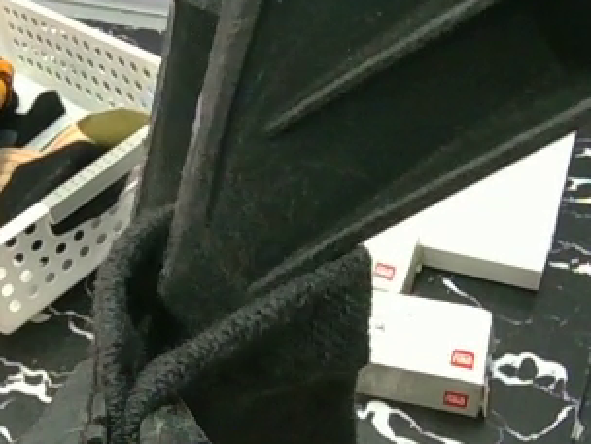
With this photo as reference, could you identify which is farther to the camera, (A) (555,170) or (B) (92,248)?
(A) (555,170)

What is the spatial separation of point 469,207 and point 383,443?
0.184m

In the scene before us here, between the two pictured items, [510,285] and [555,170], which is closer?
[510,285]

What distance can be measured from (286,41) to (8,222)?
0.389 m

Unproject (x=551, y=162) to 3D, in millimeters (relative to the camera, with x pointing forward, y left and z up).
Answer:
(632, -174, 40)

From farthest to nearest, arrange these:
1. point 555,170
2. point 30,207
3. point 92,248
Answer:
point 555,170 → point 92,248 → point 30,207

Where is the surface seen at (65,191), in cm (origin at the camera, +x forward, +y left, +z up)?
(49.5, 13.9, 1.9)

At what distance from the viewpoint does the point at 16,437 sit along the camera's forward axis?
48.9cm

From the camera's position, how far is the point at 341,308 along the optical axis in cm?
14.2

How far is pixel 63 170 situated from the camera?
0.512m

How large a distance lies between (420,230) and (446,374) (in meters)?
0.126

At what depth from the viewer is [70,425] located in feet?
0.348

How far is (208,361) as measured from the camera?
0.130 m

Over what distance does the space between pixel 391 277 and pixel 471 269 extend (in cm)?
6.7

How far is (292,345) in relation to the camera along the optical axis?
141 millimetres

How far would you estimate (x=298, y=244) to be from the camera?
0.461 ft

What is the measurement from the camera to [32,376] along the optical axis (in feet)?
1.711

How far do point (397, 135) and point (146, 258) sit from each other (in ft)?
0.147

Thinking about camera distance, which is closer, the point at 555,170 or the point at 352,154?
the point at 352,154

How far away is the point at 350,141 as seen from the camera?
5.38 inches

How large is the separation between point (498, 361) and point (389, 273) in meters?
0.082

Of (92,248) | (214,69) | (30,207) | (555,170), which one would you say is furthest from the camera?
(555,170)

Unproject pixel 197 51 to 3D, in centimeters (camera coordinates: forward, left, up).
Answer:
(16.9, 2.0, 3.4)
